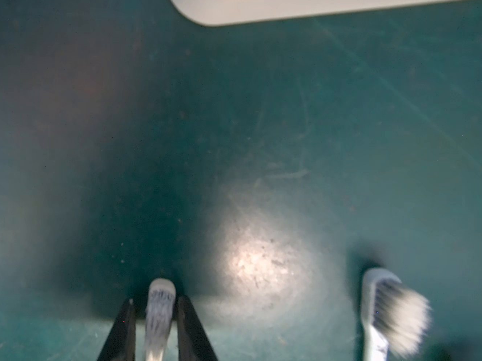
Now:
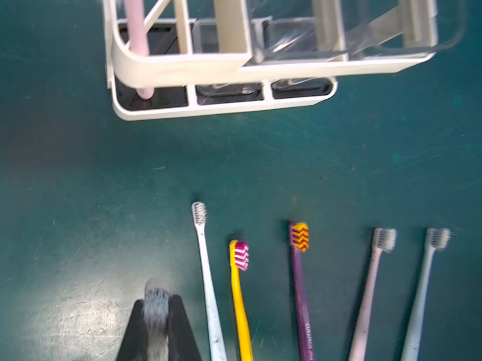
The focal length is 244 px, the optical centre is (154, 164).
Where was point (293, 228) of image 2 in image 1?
out of view
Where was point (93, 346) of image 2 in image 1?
out of view
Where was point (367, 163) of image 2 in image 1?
out of view
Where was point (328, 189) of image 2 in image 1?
out of view
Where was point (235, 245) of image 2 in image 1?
out of view
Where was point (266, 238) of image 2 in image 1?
out of view
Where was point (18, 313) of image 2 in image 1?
out of view
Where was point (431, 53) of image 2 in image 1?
out of view
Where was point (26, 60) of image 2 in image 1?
out of view
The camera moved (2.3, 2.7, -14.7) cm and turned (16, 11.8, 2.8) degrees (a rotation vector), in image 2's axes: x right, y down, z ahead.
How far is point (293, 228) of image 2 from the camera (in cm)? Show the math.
Same point in image 1: out of view, so can't triangulate
Estimated depth ≈ 24.4 cm
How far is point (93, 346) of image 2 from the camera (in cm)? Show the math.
Same point in image 1: out of view, so can't triangulate
Estimated depth ≈ 21.7 cm
